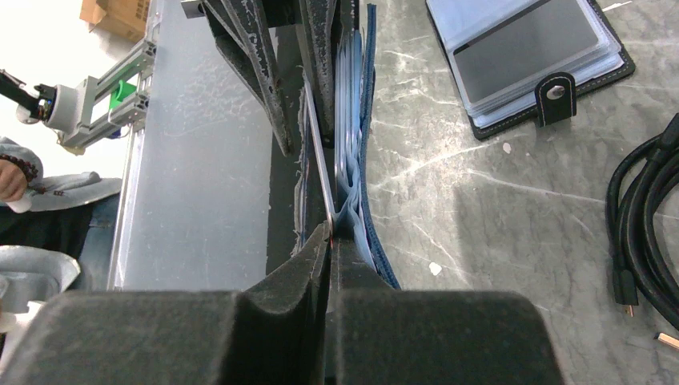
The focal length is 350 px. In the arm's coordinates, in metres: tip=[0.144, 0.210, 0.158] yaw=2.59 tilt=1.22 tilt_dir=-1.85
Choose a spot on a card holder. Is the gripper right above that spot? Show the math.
Card holder: pixel (353, 152)
Spot straight below the gripper: (457, 255)
Gap right in the picture ≈ 0.026 m, ignoring height (the point only appears left of the landing spot because of the viewpoint)
Gap up in the picture ≈ 0.025 m
Picture right, in the arm's axes = (cos(yaw), sin(yaw)) = (cos(2.59), sin(2.59)) = (-0.852, 0.524)
Picture up, in the arm's axes = (-sin(yaw), cos(yaw)) = (-0.524, -0.852)
Move = gap right × picture right + gap up × picture up = 0.026 × (-0.852, 0.524) + 0.025 × (-0.524, -0.852) = (-0.035, -0.008) m
Target = tip + move = (0.144, 0.210) + (-0.035, -0.008) = (0.109, 0.202) m
Length of the move = √((-0.035)² + (-0.008)²) = 0.036 m
Lined up (within 0.02 m)? 0.036 ≥ 0.02, so no
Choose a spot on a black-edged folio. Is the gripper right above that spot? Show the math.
Black-edged folio: pixel (528, 57)
Spot straight below the gripper: (457, 255)
Gap right in the picture ≈ 0.069 m
Gap up in the picture ≈ 0.134 m
Picture right, in the arm's axes = (cos(yaw), sin(yaw)) = (cos(2.59), sin(2.59)) = (-0.852, 0.524)
Picture up, in the arm's axes = (-sin(yaw), cos(yaw)) = (-0.524, -0.852)
Move = gap right × picture right + gap up × picture up = 0.069 × (-0.852, 0.524) + 0.134 × (-0.524, -0.852) = (-0.129, -0.078) m
Target = tip + move = (0.144, 0.210) + (-0.129, -0.078) = (0.015, 0.132) m
Length of the move = √((-0.129)² + (-0.078)²) = 0.151 m
Lined up (within 0.02 m)? 0.151 ≥ 0.02, so no
